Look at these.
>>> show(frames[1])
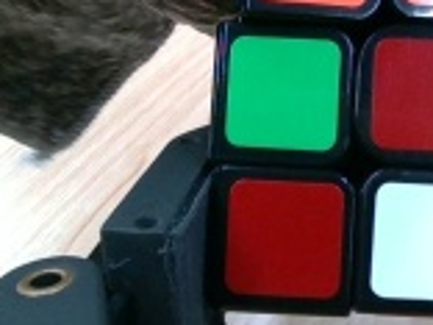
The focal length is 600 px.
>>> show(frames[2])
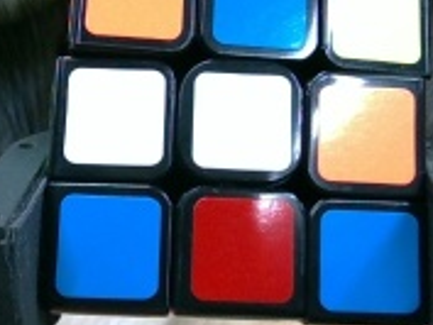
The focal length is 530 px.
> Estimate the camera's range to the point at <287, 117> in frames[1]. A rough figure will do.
approximately 9 cm
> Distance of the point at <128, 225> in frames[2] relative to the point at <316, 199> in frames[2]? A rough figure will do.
approximately 3 cm
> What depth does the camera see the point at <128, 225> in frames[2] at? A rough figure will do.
approximately 8 cm
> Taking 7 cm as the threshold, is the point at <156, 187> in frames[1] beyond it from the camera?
yes
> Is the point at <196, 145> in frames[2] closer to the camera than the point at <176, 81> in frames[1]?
yes
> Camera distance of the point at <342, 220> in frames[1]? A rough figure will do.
approximately 8 cm
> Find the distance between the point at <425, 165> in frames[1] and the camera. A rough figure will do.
approximately 8 cm
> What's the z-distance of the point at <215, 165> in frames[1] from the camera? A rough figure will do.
approximately 9 cm
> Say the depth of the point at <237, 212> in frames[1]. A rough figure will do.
approximately 9 cm
